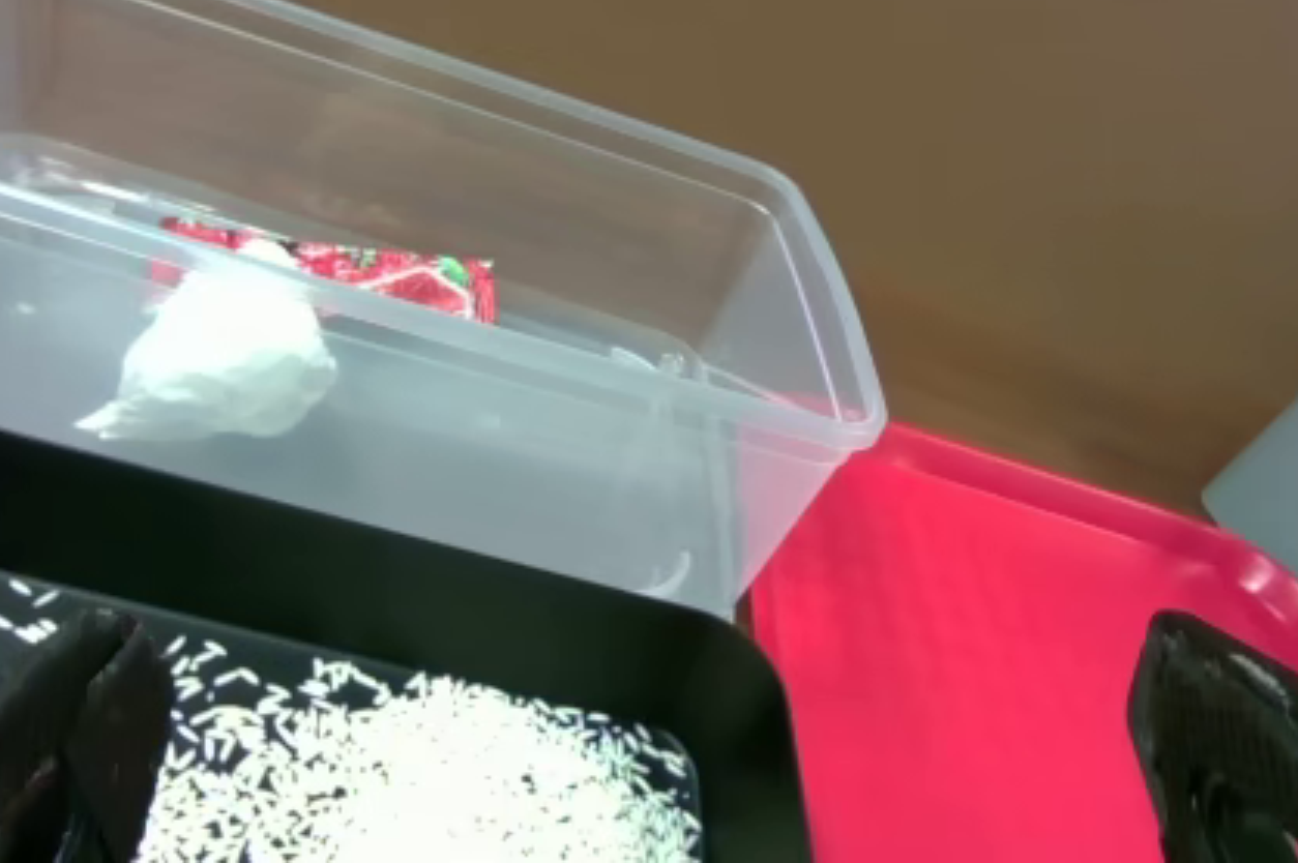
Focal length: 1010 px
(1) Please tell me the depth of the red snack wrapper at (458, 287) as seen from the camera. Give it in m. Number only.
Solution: 0.423
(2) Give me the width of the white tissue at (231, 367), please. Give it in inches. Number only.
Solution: 2.1
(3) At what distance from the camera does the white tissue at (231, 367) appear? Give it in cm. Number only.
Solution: 25.7
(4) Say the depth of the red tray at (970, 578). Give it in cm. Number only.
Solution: 41.1
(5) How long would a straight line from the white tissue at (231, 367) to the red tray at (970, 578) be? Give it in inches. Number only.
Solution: 11.8
